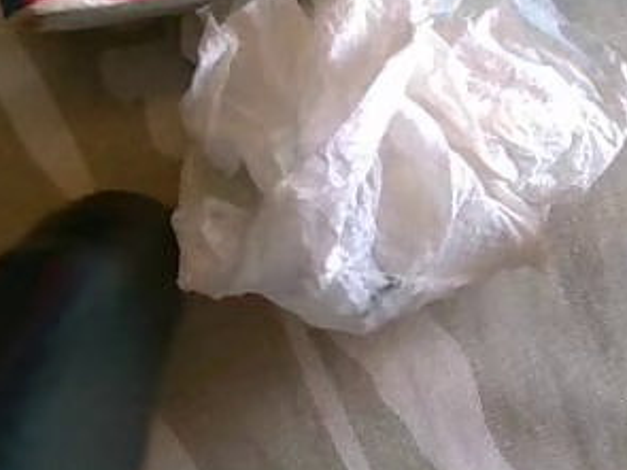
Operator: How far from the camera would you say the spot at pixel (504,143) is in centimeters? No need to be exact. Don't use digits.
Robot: nine centimetres
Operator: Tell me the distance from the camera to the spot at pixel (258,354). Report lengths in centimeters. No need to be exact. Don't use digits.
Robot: eleven centimetres
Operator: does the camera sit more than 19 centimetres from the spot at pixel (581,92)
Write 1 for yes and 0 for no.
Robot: 0
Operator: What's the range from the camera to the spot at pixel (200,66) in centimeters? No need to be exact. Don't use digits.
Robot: nine centimetres
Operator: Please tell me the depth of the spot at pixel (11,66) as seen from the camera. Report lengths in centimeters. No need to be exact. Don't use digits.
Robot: ten centimetres
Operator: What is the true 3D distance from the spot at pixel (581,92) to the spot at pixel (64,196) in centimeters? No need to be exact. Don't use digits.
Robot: six centimetres
